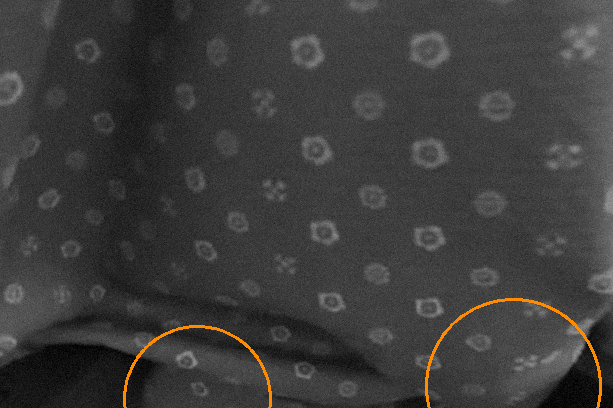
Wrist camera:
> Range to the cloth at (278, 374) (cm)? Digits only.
8.0
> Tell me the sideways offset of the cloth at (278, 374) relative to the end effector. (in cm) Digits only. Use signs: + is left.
0.9
